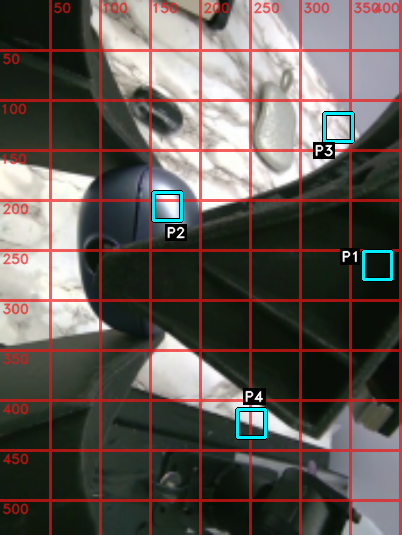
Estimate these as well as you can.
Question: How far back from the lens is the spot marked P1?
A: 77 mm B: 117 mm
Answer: A: 77 mm

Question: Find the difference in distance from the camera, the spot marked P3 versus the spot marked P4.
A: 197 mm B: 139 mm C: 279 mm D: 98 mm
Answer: C: 279 mm

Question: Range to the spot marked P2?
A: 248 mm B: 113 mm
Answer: B: 113 mm

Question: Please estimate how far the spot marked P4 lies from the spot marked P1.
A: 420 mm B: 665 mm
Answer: A: 420 mm

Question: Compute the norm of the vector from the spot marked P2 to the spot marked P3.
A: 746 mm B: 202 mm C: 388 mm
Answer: A: 746 mm

